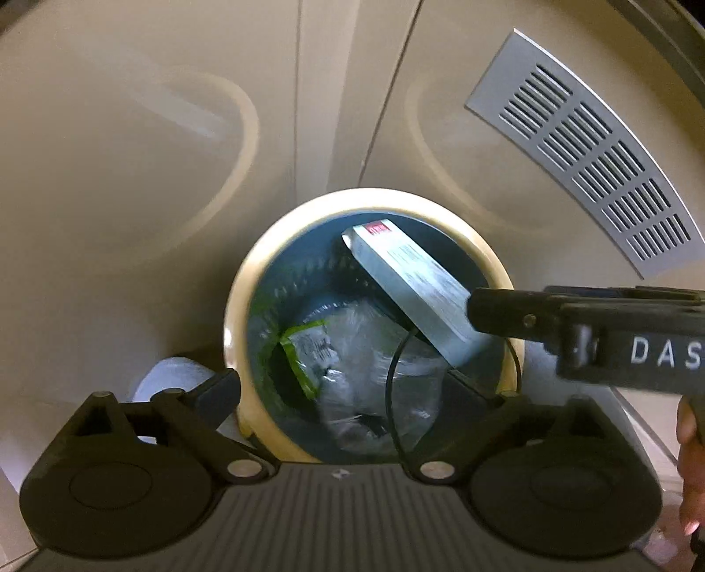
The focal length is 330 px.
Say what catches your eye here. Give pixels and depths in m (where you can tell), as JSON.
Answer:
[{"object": "green-edged wrapper", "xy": [304, 352], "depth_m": 0.504}, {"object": "grey slotted vent", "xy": [586, 154], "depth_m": 0.170}, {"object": "round bin", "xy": [236, 317], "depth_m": 0.261}, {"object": "thin black cable", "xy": [389, 396]}, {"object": "crumpled clear plastic bag", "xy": [375, 361]}, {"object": "pale carton", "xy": [410, 286]}]

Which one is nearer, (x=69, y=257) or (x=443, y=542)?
(x=443, y=542)

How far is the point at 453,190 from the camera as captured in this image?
0.302 meters

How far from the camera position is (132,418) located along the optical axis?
8.0 cm

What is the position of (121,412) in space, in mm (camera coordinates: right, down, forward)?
(-65, 35, 75)

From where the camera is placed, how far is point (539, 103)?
166 millimetres

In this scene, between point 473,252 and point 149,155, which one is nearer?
point 149,155

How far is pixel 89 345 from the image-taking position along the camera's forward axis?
0.165m

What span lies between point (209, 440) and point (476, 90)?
25.4 centimetres

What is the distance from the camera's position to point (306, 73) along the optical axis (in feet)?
0.652

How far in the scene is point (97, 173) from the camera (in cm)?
10.4

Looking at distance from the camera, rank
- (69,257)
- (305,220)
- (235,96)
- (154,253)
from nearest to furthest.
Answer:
1. (69,257)
2. (235,96)
3. (154,253)
4. (305,220)

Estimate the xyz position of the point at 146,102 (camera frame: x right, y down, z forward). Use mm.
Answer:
(-84, -82, 104)

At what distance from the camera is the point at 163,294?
0.229m

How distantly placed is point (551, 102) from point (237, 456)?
249 millimetres

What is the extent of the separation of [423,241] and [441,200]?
0.048 meters

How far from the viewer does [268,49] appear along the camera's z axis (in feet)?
0.480

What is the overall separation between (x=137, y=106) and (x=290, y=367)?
43.9 cm
